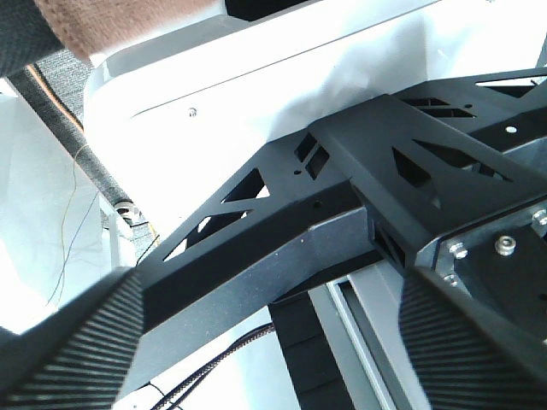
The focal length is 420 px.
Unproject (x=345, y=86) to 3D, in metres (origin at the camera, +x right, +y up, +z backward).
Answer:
(0.069, 0.093, -0.395)

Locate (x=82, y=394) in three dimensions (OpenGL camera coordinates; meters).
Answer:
(-0.038, -0.042, -0.086)

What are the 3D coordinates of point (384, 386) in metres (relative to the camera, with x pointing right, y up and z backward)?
(0.084, -0.150, -0.320)

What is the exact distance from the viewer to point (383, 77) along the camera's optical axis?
397 millimetres

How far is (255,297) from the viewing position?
0.301 metres

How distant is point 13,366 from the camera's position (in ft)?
0.228

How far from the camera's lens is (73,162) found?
1.015m

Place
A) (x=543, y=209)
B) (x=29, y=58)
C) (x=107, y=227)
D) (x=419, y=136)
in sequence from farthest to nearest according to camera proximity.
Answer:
(x=107, y=227), (x=419, y=136), (x=543, y=209), (x=29, y=58)

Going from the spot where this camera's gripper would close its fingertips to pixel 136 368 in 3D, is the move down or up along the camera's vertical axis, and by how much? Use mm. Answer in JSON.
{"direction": "down", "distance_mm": 81}

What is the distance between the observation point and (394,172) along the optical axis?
0.280m

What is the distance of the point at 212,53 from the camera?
0.353m

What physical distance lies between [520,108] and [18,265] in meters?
0.738

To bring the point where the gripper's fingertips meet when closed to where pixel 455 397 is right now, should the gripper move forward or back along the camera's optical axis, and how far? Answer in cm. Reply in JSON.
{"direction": "back", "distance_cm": 2.8}

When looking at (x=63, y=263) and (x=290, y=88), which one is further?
(x=63, y=263)

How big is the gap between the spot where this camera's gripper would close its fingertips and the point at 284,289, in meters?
0.205

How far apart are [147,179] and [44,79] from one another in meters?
0.633

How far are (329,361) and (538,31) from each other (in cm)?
36.2

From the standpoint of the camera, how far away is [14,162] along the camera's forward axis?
804 mm

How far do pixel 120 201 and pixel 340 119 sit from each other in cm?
97.0

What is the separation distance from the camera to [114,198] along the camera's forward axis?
1.193 meters

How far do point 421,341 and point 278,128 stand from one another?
31.9 centimetres

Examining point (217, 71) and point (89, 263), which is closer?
point (217, 71)

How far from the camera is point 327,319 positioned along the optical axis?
372 mm

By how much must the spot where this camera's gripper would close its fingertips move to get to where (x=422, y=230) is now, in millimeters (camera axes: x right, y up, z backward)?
(81, 8, -108)

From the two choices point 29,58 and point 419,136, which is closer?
point 29,58

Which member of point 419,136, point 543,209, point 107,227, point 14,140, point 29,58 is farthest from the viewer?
point 107,227
